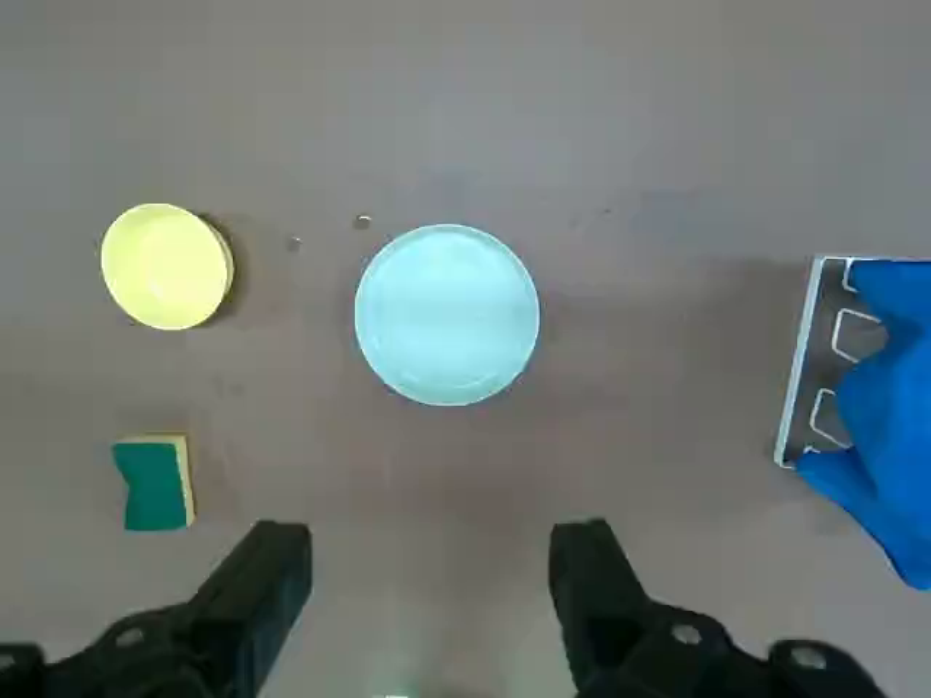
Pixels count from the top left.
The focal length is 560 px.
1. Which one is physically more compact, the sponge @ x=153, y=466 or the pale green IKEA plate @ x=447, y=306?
the sponge
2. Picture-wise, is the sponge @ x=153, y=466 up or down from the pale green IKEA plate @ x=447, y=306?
down
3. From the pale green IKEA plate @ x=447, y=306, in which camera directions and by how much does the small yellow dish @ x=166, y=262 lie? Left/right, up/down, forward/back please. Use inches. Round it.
left 11 inches, then up 2 inches, then back 1 inch
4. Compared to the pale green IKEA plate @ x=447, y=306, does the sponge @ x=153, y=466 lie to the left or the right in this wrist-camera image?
left
